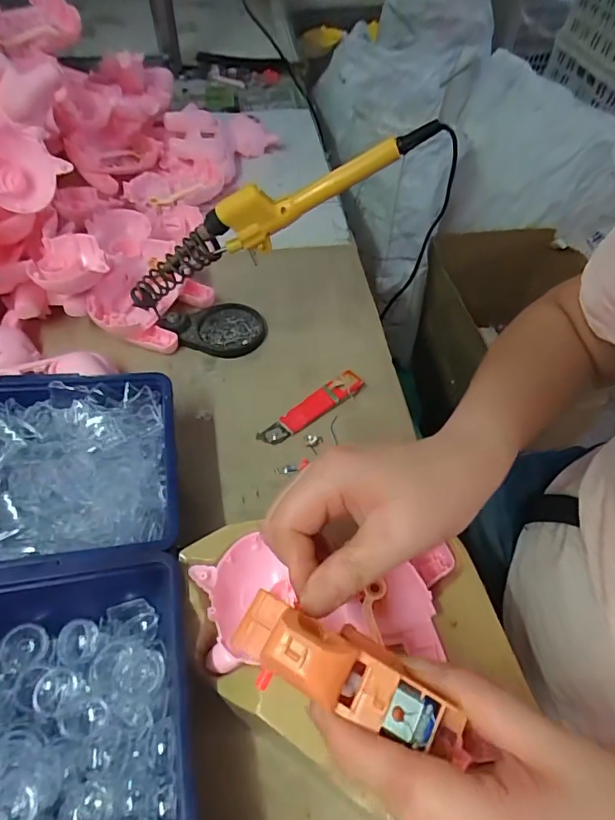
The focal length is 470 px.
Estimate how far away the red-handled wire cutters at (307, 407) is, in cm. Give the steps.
Endpoints: (262, 441), (359, 376)
Real size ≈ 10.1 cm
Size in pixels = sqrt((359 - 262)^2 + (441 - 376)^2) = 117 px
Depth = focal length * real size / size in pixels = 470 * 10.1 / 117 = 40.6 cm
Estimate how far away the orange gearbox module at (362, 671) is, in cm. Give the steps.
Endpoints: (242, 617), (461, 747)
Real size ≈ 9.6 cm
Size in pixels = sqrt((461 - 242)^2 + (747 - 617)^2) = 255 px
Depth = focal length * real size / size in pixels = 470 * 9.6 / 255 = 17.7 cm
